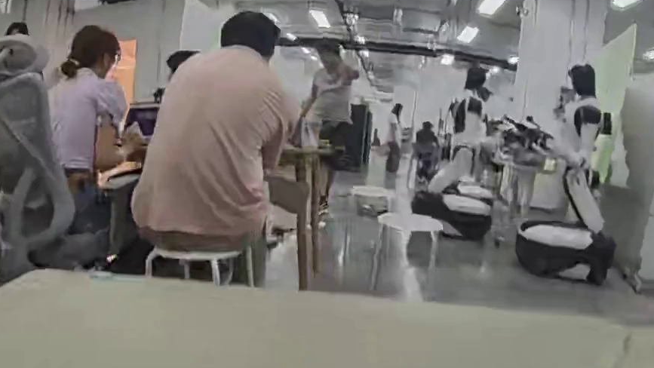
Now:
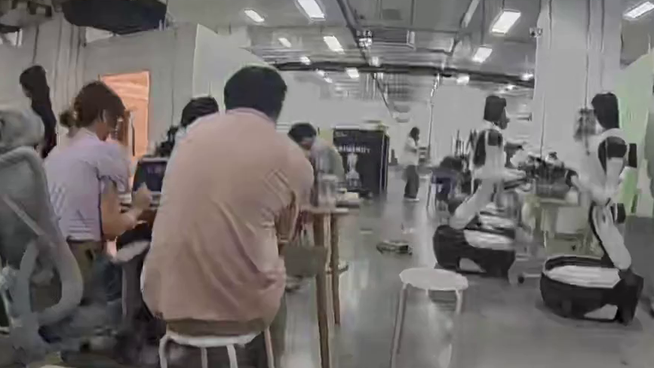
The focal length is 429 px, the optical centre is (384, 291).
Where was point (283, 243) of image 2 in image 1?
[268, 173]
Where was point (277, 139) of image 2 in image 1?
[269, 71]
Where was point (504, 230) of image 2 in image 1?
[482, 198]
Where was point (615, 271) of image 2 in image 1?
[587, 233]
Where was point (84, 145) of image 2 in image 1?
[83, 82]
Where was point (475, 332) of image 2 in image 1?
[451, 284]
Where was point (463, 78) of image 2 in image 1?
[448, 59]
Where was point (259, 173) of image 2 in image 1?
[250, 95]
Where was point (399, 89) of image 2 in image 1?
[384, 68]
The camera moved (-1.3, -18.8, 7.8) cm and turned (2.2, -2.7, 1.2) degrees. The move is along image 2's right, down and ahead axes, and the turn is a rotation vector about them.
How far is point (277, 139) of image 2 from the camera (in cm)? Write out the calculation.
Match in image 1: (269, 71)
Lens distortion: too large to triangulate
Depth ≈ 116.7 cm
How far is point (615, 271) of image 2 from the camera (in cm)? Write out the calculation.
Match in image 1: (587, 233)
Lens distortion: too large to triangulate
Depth ≈ 266.3 cm
